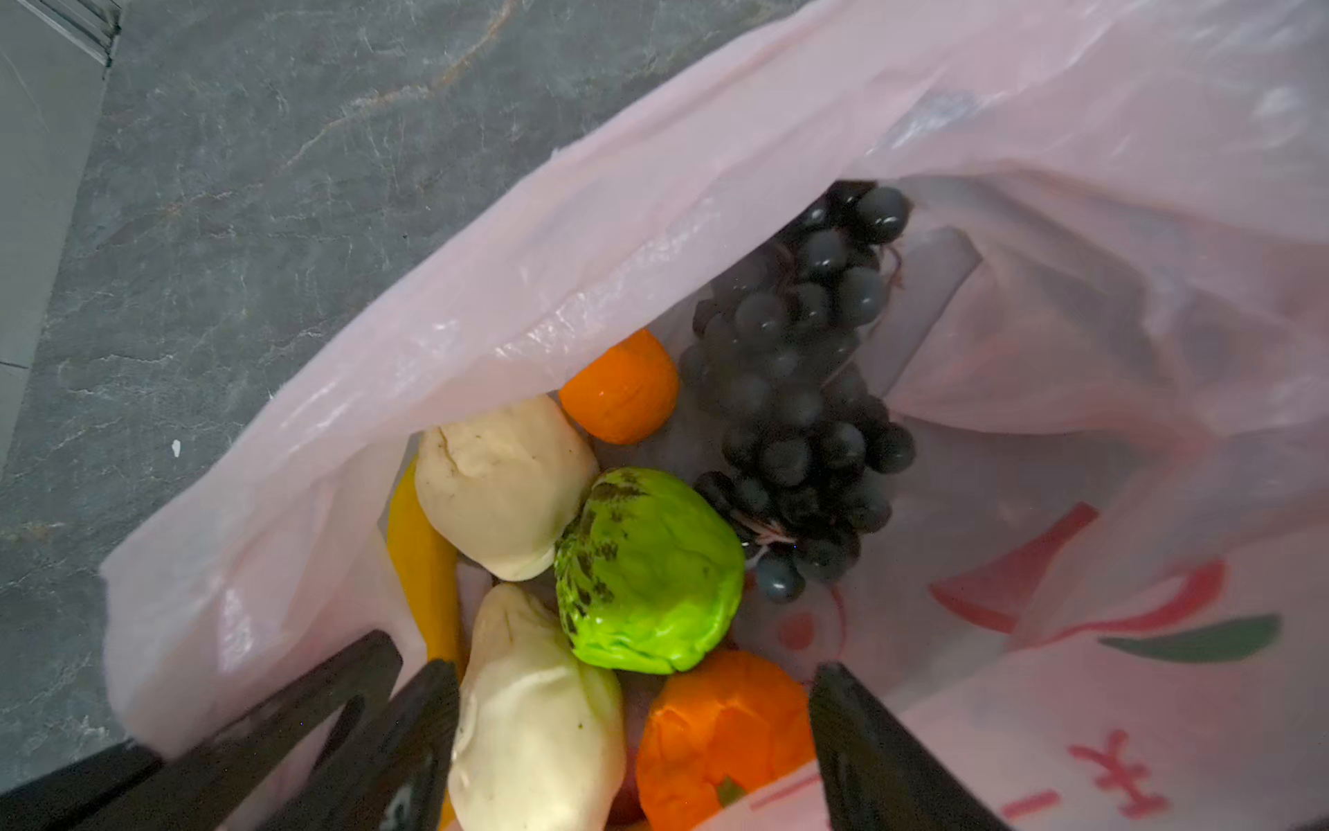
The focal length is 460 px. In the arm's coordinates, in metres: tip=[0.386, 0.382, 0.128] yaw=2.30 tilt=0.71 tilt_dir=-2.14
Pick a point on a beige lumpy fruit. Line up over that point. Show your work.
Beige lumpy fruit: at (505, 469)
Where the gripper would land: (671, 622)
Error right in the picture ≈ -0.059 m
Error up in the picture ≈ 0.048 m
Picture right, in the arm's axes = (cos(yaw), sin(yaw)) = (cos(2.30), sin(2.30)) = (-0.666, 0.746)
Picture up, in the arm's axes = (-sin(yaw), cos(yaw)) = (-0.746, -0.666)
Move = error right × picture right + error up × picture up = -0.059 × (-0.666, 0.746) + 0.048 × (-0.746, -0.666) = (0.003, -0.076) m
Goal = tip + move = (0.386, 0.382) + (0.003, -0.076) = (0.389, 0.306) m
Length of the move = √(0.003² + (-0.076)²) = 0.076 m
Already lined up (within 0.02 m)? 0.076 ≥ 0.02, so no
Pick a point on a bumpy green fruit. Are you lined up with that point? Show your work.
Bumpy green fruit: at (648, 561)
Where the gripper would land: (671, 622)
Error right in the picture ≈ -0.006 m
Error up in the picture ≈ 0.019 m
Picture right, in the arm's axes = (cos(yaw), sin(yaw)) = (cos(2.30), sin(2.30)) = (-0.666, 0.746)
Picture up, in the arm's axes = (-sin(yaw), cos(yaw)) = (-0.746, -0.666)
Move = error right × picture right + error up × picture up = -0.006 × (-0.666, 0.746) + 0.019 × (-0.746, -0.666) = (-0.010, -0.017) m
Goal = tip + move = (0.386, 0.382) + (-0.010, -0.017) = (0.376, 0.365) m
Length of the move = √((-0.010)² + (-0.017)²) = 0.01972 m
Lined up (within 0.02 m)? 0.01972 < 0.02, so yes
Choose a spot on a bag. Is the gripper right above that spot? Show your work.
Bag: at (1082, 610)
Where the gripper would land: (671, 622)
Error right in the picture ≈ 0.113 m
Error up in the picture ≈ 0.008 m
Picture right, in the arm's axes = (cos(yaw), sin(yaw)) = (cos(2.30), sin(2.30)) = (-0.666, 0.746)
Picture up, in the arm's axes = (-sin(yaw), cos(yaw)) = (-0.746, -0.666)
Move = error right × picture right + error up × picture up = 0.113 × (-0.666, 0.746) + 0.008 × (-0.746, -0.666) = (-0.081, 0.079) m
Goal = tip + move = (0.386, 0.382) + (-0.081, 0.079) = (0.305, 0.461) m
Length of the move = √((-0.081)² + 0.079²) = 0.113 m
Lined up (within 0.02 m)? 0.113 ≥ 0.02, so no
